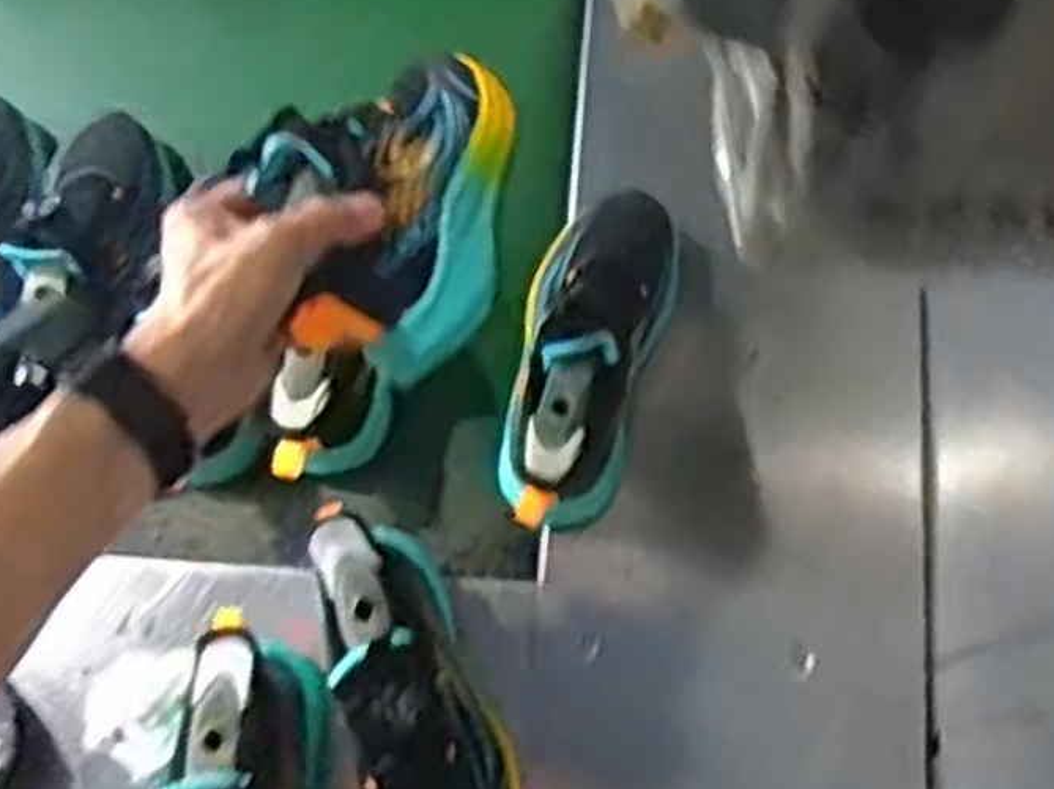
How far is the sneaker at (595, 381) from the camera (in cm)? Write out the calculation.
Edges: (635, 190), (530, 532)
Real span across the view ≈ 21.4 cm
Span in the image = √((635 - 530)² + (532 - 190)²) = 358 px
Focal length ≈ 1260 px
Depth = focal length × real span / span in the image = 1260 × 21.4 / 358 = 75.3 cm
